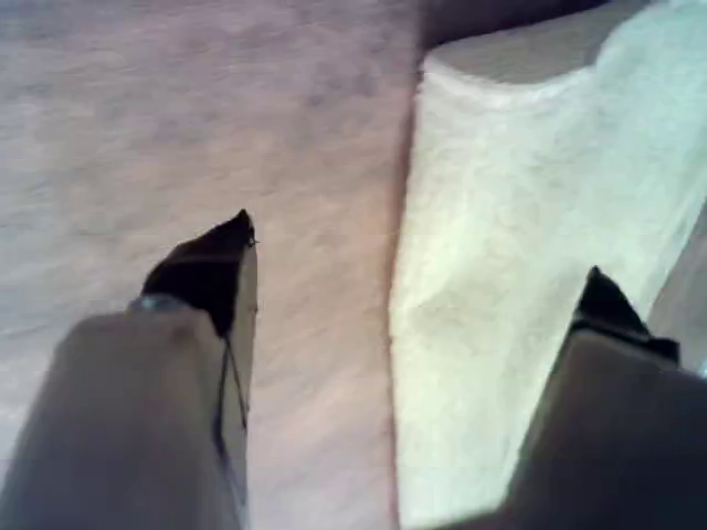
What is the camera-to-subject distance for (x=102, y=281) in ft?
0.41

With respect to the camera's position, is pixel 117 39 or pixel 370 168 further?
pixel 370 168

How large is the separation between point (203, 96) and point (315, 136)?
0.03 m

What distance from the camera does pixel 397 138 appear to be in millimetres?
145

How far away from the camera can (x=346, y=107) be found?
0.13 metres

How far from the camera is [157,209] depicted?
122mm

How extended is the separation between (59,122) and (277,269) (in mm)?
64

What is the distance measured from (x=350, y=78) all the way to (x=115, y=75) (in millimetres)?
50

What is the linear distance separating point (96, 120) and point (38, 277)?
0.04 meters

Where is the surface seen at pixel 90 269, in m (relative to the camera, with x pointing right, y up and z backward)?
(-0.050, 0.001, -0.121)

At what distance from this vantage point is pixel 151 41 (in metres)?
0.10

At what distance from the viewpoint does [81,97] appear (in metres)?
0.10

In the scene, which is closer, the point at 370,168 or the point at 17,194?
the point at 17,194

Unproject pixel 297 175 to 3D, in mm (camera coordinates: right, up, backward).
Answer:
(-7, 23, -135)

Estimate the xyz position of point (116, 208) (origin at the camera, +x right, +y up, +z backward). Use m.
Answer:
(-0.043, 0.013, -0.117)

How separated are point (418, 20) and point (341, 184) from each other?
41 millimetres

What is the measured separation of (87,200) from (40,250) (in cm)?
1.4

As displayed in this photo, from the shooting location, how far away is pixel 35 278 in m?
0.12

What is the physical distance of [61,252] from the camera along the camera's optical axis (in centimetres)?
11.6

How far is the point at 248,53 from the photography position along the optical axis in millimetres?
112
